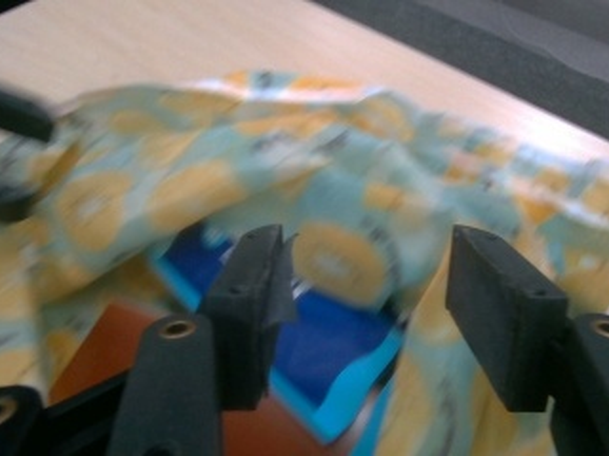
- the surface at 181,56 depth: 40.1 centimeters
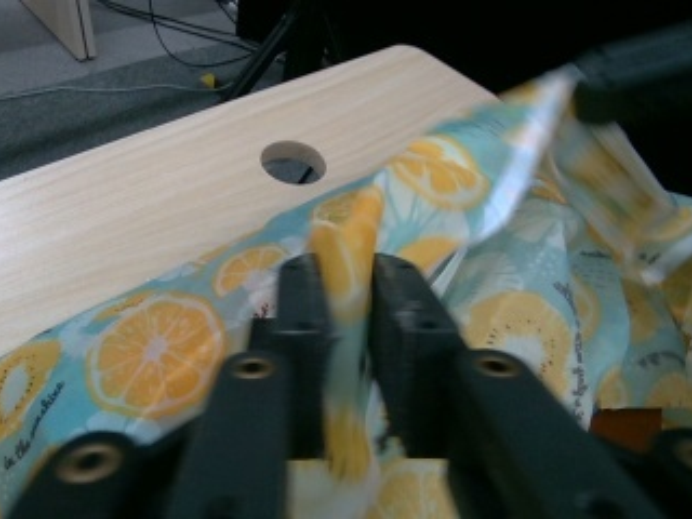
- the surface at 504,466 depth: 5.5 centimeters
